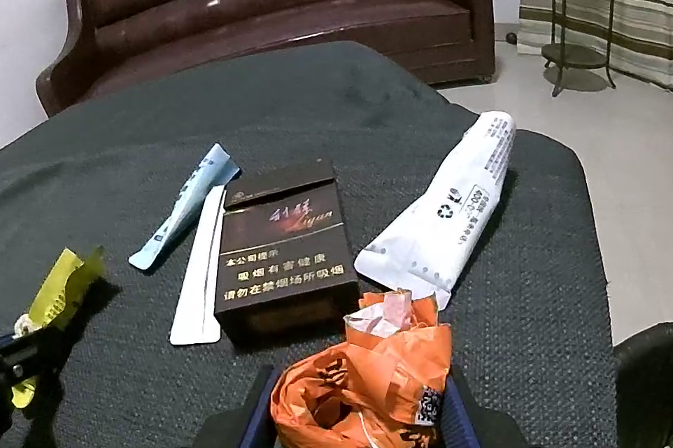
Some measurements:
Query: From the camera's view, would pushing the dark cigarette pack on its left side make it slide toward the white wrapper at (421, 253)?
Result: yes
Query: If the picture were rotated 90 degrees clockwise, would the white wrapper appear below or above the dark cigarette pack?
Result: below
